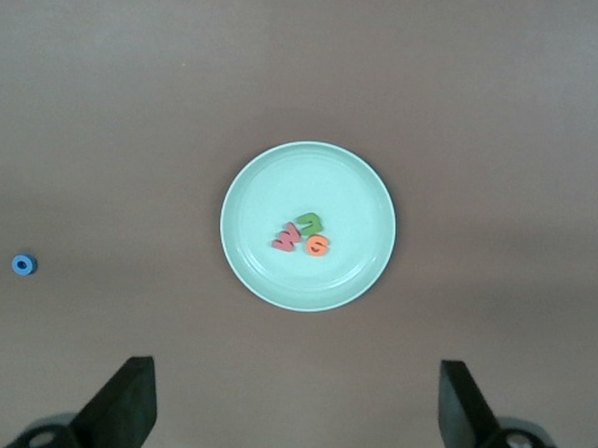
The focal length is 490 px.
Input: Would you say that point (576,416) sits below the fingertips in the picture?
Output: yes
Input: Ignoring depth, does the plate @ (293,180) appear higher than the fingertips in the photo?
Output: yes
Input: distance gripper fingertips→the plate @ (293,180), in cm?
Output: 40.2cm
